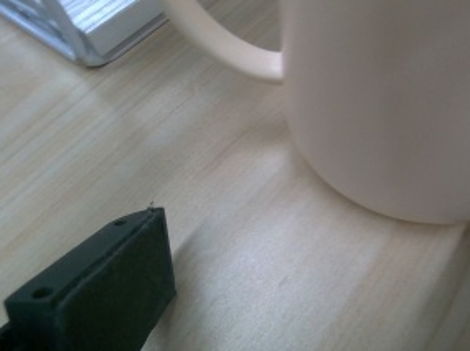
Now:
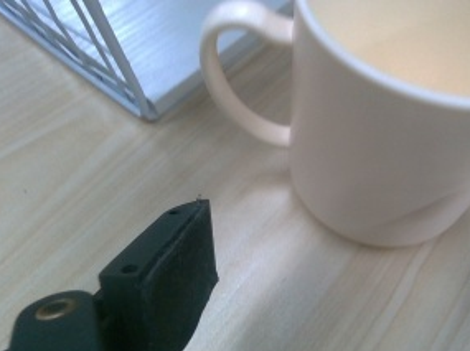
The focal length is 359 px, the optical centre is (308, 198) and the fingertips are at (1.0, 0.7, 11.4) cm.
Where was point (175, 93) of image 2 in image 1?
[122, 22]
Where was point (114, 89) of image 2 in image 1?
[40, 26]
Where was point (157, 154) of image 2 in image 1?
[101, 109]
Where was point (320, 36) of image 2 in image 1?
out of view
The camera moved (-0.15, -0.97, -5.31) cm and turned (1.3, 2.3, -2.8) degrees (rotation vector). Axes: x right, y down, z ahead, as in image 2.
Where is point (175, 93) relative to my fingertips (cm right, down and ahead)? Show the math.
Match in image 1: (122, 22)
Lens distortion: small
Corrected for the turn = (122, 22) rotated by (-1.3, -2.3, 2.8) degrees = (114, 19)
Shift in y = 19 - 93 = -74 px
Pixels from centre = 19 - 198 = -179 px
Depth = (focal length · move down - pixels from centre · move ahead) / shift = (359 · (-0.97) - (-179) · (-5.31)) / (-74) = (-348.23 - 950.49) / (-74) = -1298.72 / (-74) = 17.6 cm
Right of the camera = (x - centre x) · depth / focal length = (175 - 308) · 17.6 / 359 = -6.5 cm
Down from the camera = (y - centre y) · depth / focal length = (93 - 198) · 17.6 / 359 = -5.1 cm
From the fingertips = (right, down, depth) - fingertips = (-6.5, -5.1, 17.6) - (1.0, 0.7, 11.4) = (-7.5, -5.8, 6.2) cm
If I closed now, would that point be between the fingertips? no
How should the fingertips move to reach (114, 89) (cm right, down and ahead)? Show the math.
Match in image 1: (40, 26)
Lens distortion: small
Corrected for the turn = (40, 26) rotated by (-1.3, -2.3, 2.8) degrees = (29, 17)
Shift in x = 29 - 114 = -85 px
Pixels from centre = 29 - 308 = -279 px
Depth = (focal length · move right - pixels from centre · move ahead) / shift = (359 · (-0.15) - (-279) · (-5.31)) / (-85) = (-53.85 - 1481.49) / (-85) = -1535.34 / (-85) = 18.1 cm
Right of the camera = (x - centre x) · depth / focal length = (114 - 308) · 18.1 / 359 = -9.8 cm
Down from the camera = (y - centre y) · depth / focal length = (89 - 198) · 18.1 / 359 = -5.5 cm
From the fingertips = (right, down, depth) - fingertips = (-9.8, -5.5, 18.1) - (1.0, 0.7, 11.4) = (-10.8, -6.2, 6.7) cm
If I closed now, would that point be between the fingertips? no
